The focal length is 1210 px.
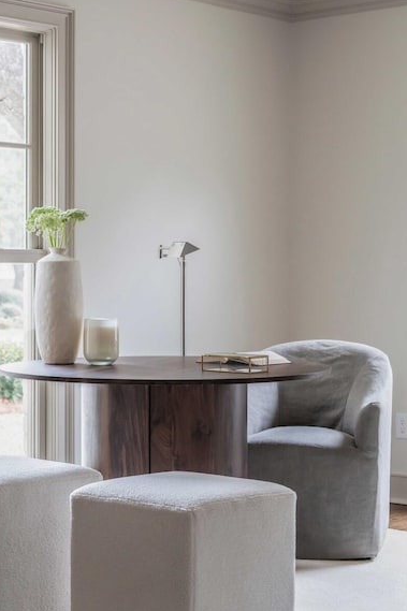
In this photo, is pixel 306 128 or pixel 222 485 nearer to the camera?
pixel 222 485

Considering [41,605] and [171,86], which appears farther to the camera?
[171,86]

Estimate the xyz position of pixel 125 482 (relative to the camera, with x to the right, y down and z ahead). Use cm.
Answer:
(-22, 51, 346)

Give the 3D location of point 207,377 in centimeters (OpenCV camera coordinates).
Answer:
(1, 22, 375)

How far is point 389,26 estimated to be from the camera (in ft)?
19.4

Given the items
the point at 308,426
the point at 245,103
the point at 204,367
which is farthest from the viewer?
the point at 245,103

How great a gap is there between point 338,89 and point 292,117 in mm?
301

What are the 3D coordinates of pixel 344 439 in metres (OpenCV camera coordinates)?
(0.53, 0.50, 4.58)

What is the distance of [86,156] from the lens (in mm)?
5138

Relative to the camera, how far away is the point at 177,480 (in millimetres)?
3512

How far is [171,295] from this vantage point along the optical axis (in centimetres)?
558

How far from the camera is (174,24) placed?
5586 millimetres

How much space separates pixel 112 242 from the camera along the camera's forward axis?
5.27 meters

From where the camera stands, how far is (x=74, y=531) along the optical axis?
11.2 ft

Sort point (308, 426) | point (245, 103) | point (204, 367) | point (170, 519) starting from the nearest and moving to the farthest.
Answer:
point (170, 519), point (204, 367), point (308, 426), point (245, 103)

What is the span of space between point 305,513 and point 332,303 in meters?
1.82

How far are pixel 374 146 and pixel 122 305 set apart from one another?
157cm

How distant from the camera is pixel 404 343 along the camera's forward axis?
5879 mm

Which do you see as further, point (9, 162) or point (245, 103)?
point (245, 103)

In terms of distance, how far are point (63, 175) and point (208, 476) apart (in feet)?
6.17

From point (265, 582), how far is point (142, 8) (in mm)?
2967

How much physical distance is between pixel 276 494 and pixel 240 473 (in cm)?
68

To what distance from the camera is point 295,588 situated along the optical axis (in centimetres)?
402
